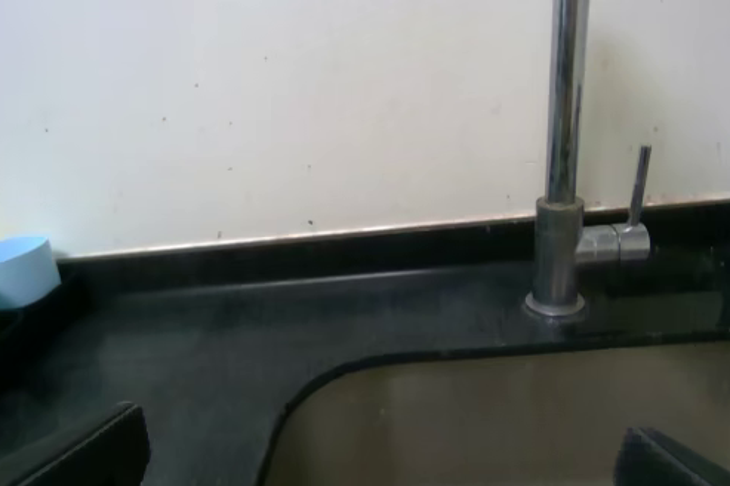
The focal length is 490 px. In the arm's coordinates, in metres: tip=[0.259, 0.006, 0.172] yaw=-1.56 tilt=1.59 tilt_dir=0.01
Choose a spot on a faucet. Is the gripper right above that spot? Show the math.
Faucet: pixel (561, 162)
Spot straight below the gripper: below the image
Offset right in the image ≈ 0.124 m
Offset up in the image ≈ 0.292 m
Image right, in the arm's axes = (cos(yaw), sin(yaw)) = (cos(-1.56), sin(-1.56)) = (0.011, -1.000)
Image up, in the arm's axes = (-sin(yaw), cos(yaw)) = (1.000, 0.011)
Move = offset right × image right + offset up × image up = 0.124 × (0.011, -1.000) + 0.292 × (1.000, 0.011) = (0.293, -0.121) m
Goal = tip + move = (0.259, 0.006) + (0.293, -0.121) = (0.552, -0.115) m
Distance to move = √(0.293² + (-0.121)²) = 0.317 m
Lined up (within 0.02 m)? 0.317 ≥ 0.02, so no
